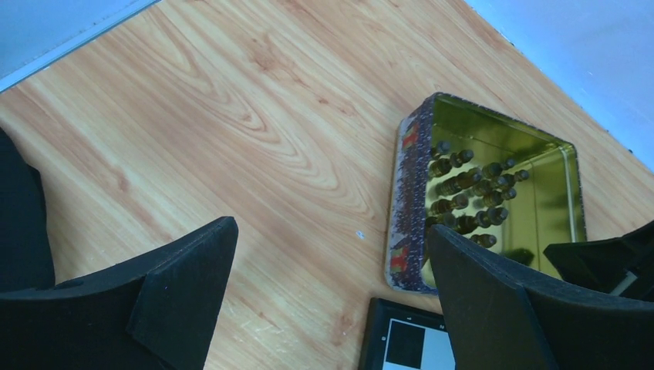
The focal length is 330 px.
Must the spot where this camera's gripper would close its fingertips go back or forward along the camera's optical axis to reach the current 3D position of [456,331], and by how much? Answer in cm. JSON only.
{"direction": "back", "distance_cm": 3.7}

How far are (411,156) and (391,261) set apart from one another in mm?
92

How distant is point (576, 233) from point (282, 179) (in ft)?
0.90

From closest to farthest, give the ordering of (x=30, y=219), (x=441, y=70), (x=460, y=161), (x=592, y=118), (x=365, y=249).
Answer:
(x=30, y=219)
(x=365, y=249)
(x=460, y=161)
(x=441, y=70)
(x=592, y=118)

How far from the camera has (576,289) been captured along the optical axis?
0.08 meters

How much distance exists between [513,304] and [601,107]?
0.51 meters

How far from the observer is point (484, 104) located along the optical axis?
15.54 inches

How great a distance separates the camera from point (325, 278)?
28.2 centimetres

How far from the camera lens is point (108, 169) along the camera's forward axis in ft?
0.85

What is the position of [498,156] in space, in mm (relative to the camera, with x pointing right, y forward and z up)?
(169, 337, 33)

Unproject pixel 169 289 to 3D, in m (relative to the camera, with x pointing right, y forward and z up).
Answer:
(-0.044, 0.090, -0.027)

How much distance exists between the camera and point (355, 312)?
0.28m

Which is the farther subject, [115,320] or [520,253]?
[520,253]

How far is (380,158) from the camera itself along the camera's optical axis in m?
0.33

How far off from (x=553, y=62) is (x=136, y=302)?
0.54 metres

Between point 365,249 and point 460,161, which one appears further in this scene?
point 460,161

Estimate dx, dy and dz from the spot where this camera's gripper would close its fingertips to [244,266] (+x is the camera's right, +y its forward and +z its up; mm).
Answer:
(-70, 117, -44)

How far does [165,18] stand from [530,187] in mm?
393

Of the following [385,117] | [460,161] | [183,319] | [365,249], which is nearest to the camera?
[183,319]

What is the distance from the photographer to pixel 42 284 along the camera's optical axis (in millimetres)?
204

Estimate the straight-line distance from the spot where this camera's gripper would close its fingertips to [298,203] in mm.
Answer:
148

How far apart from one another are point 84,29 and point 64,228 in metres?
0.18

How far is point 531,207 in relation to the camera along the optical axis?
0.33 metres

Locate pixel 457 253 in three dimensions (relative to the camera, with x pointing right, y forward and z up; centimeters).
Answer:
(4.2, 11.2, -2.2)

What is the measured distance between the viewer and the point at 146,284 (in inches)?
3.11

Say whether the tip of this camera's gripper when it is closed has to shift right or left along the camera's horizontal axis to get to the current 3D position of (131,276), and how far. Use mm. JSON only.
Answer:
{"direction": "left", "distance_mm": 48}

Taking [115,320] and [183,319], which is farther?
[183,319]
